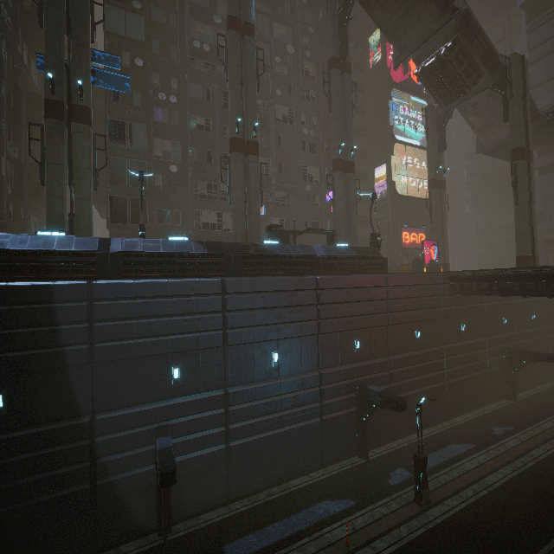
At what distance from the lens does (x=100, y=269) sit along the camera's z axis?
12.9 meters

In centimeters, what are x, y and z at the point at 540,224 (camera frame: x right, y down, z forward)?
(3607, -717, 3791)

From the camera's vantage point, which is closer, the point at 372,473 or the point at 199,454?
the point at 199,454

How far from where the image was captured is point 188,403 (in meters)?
13.9

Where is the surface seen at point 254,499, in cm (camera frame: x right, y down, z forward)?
(-119, 1197, 1488)

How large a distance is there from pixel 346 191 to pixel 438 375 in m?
17.0

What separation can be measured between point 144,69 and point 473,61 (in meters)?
27.9

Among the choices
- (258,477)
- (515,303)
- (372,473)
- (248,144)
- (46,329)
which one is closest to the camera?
(46,329)

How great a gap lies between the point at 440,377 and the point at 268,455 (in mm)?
15066

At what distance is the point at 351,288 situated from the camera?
18875mm

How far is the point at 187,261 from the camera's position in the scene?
48.7 ft

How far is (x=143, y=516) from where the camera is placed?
42.7 ft

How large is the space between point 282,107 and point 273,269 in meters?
21.9

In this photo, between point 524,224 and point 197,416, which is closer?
point 197,416

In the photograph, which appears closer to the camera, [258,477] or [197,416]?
[197,416]

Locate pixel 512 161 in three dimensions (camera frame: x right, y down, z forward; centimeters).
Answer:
(1983, -975, 2338)

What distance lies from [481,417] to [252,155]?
27907 mm

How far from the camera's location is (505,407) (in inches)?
965

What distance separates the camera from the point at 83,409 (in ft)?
40.0

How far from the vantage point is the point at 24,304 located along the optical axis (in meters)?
11.4

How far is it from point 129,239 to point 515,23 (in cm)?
7426

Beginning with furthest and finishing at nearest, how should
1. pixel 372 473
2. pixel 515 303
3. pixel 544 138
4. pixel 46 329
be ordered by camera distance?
pixel 544 138 > pixel 515 303 > pixel 372 473 > pixel 46 329

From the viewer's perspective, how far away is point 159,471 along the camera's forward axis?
10039mm
